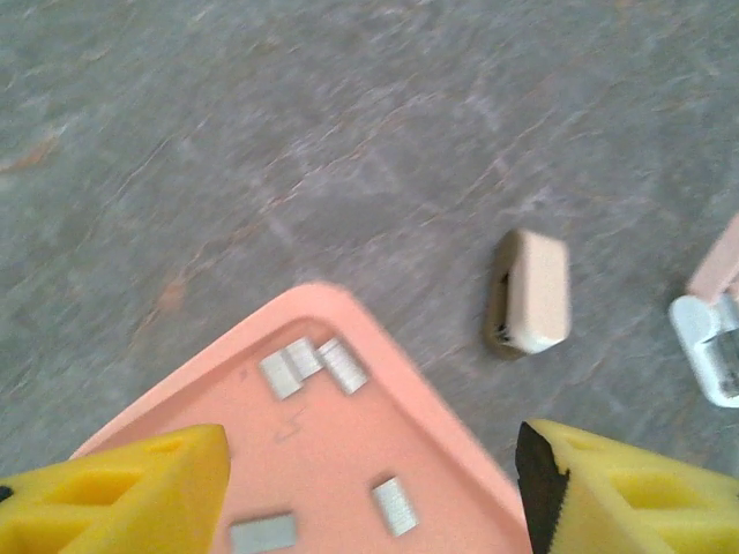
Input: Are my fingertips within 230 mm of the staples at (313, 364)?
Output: yes
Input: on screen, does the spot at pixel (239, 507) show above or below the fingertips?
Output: below
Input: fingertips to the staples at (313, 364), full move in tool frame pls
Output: left: 27 mm, down: 58 mm, forward: 106 mm
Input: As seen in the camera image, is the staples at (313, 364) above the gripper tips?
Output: yes
